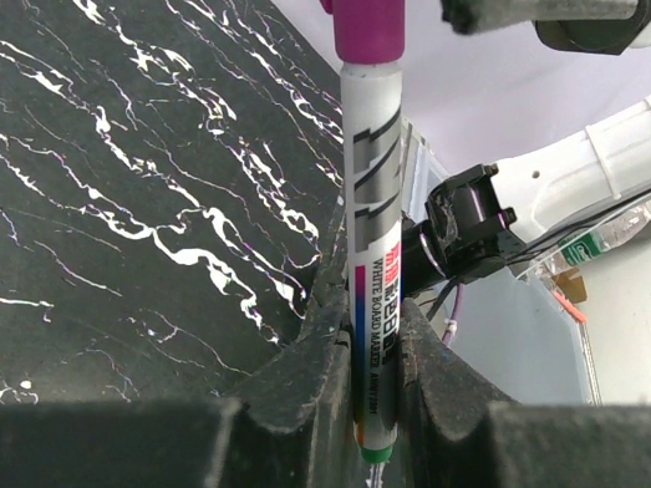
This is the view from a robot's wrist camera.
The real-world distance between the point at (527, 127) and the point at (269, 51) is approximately 0.373 m.
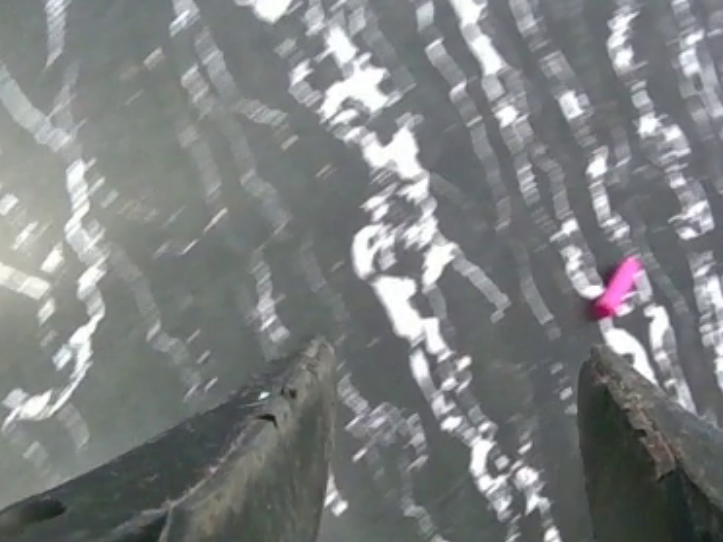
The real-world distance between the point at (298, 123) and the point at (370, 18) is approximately 0.077 m.
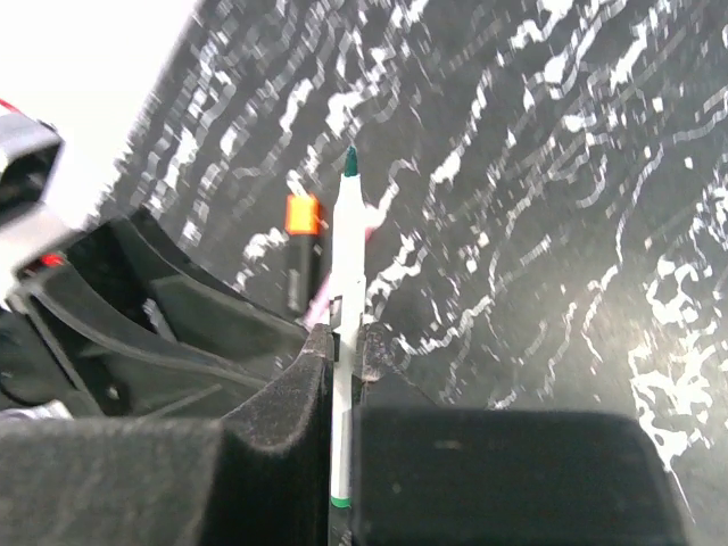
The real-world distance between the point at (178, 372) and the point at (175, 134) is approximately 0.402 m.
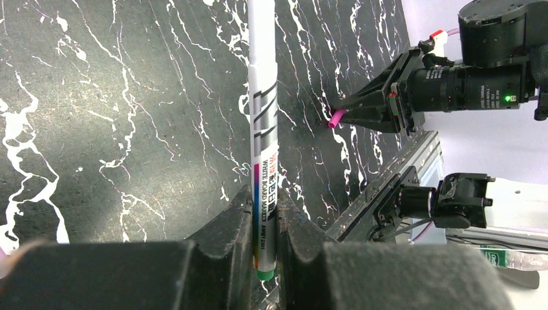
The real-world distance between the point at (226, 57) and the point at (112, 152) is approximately 0.145 m.
